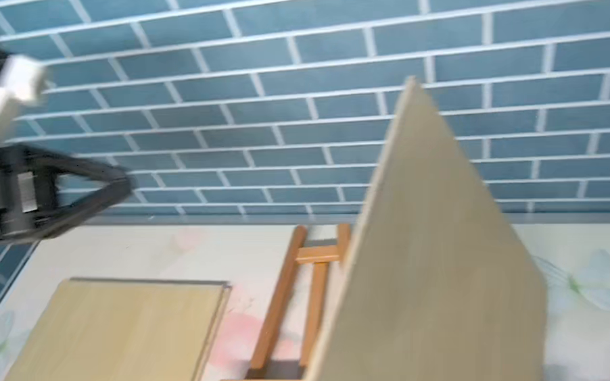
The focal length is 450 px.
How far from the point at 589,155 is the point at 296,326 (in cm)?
43.7

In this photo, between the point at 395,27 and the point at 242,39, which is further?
the point at 242,39

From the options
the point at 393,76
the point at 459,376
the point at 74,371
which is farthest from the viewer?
the point at 74,371

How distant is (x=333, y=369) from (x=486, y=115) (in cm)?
41.6

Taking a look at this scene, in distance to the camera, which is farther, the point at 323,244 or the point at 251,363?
the point at 323,244

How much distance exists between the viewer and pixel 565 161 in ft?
1.848

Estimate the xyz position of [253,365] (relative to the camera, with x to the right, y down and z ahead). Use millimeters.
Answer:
(-63, 212, 598)

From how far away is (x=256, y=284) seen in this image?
0.707 meters

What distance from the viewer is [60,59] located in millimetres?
639

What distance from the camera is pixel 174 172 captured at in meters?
0.763

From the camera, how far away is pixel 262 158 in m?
0.703

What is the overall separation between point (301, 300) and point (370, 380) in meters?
0.415

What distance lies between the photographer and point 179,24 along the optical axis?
1.844ft

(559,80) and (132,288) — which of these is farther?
(132,288)

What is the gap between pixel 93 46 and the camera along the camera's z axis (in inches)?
23.96

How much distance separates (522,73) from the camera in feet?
1.629

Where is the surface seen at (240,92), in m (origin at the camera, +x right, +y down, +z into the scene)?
(-0.084, -0.122, 0.620)

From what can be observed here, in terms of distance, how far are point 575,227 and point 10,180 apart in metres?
0.649

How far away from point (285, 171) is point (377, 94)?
204 mm

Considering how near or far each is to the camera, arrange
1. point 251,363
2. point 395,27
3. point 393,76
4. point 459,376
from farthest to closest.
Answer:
1. point 251,363
2. point 393,76
3. point 395,27
4. point 459,376

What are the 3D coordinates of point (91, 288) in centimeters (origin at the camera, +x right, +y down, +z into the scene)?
(-34.7, 15.1, 77.6)

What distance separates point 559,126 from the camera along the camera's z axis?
529mm

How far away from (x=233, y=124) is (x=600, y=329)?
0.532 m
